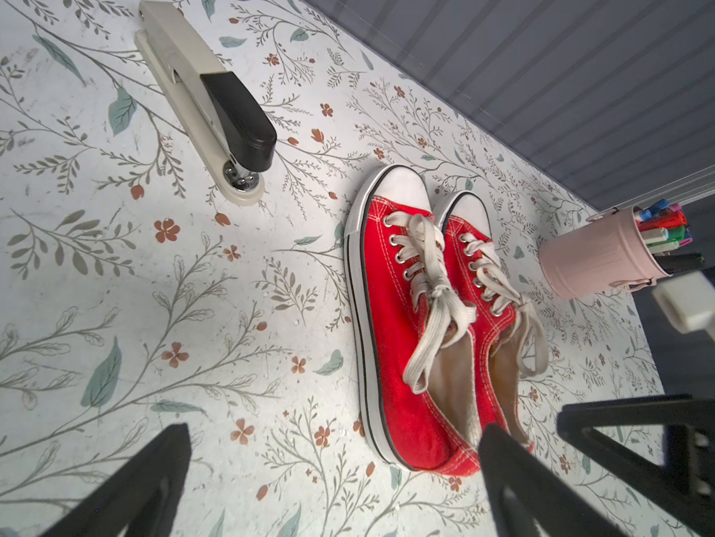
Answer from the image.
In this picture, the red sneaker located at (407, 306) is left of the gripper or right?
That's right.

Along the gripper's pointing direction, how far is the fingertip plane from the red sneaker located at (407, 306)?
That'd be 14.2 centimeters.

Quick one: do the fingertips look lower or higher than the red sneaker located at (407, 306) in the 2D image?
In the 2D image, the fingertips appear lower than the red sneaker located at (407, 306).

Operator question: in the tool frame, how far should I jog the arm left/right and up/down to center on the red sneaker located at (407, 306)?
It's 6.3 centimeters to the right and 4.8 centimeters down.

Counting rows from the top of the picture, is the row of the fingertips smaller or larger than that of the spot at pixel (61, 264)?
The row number is larger for the fingertips.

